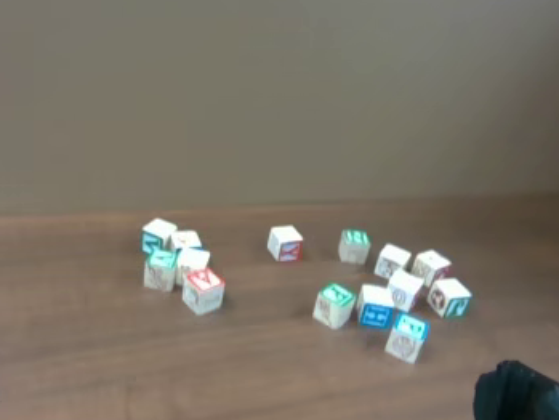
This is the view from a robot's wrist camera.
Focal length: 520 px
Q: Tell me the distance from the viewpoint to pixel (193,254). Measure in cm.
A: Relative to the camera, pixel (193,254) sits at a depth of 53.9 centimeters.
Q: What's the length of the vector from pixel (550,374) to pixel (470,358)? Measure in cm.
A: Pixel (470,358) lies at a distance from pixel (550,374) of about 7.8 centimeters.
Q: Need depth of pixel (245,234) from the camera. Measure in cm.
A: The depth at pixel (245,234) is 64.5 centimeters.
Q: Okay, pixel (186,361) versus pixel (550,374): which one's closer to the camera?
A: In the comparison between pixel (186,361) and pixel (550,374), the closer to the camera is pixel (186,361).
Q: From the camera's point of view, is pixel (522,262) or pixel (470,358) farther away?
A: Comparing how far pixel (470,358) and pixel (522,262) are from the camera, the farther is pixel (522,262).
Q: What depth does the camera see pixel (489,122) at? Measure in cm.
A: Pixel (489,122) lies at roughly 80.9 centimeters from the camera.
